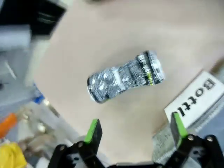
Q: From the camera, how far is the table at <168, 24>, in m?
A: about 0.199 metres
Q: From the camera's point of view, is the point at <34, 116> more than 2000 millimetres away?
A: no
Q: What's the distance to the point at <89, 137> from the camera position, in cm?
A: about 10.5 centimetres
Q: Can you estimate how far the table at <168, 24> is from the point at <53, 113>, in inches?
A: about 60.0 inches
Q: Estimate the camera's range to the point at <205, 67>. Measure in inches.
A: about 7.6 inches
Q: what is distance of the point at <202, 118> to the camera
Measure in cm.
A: about 14.2 centimetres
